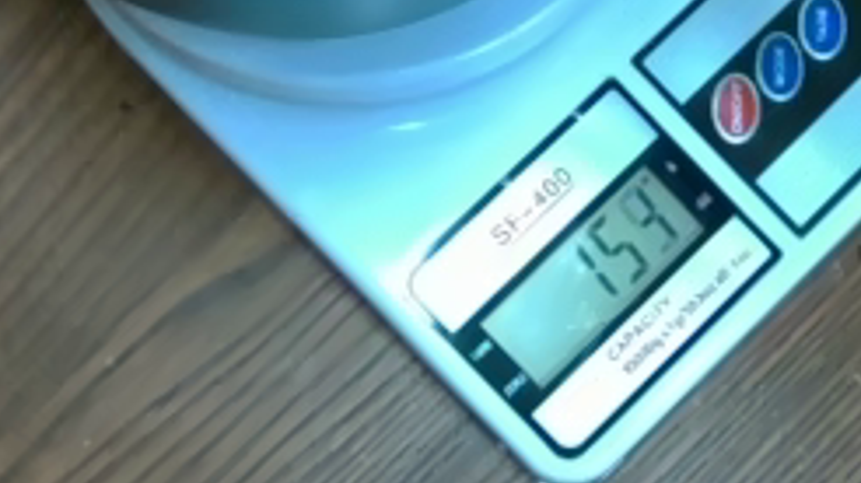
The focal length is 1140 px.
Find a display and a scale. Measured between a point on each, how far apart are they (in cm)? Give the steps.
Display: pixel (607, 260), depth ~ 25.4 cm
Scale: pixel (575, 166), depth ~ 25.5 cm
Difference across the image ~ 2.2 cm
Depth difference = 25.5 - 25.4 = 0.1 cm
Distance = sqrt(difference across the image**2 + depth difference**2) = sqrt(2.2**2 + 0.1**2) = 2.2 cm
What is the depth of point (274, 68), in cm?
24.1
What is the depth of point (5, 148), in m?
0.277
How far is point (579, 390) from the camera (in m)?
0.251
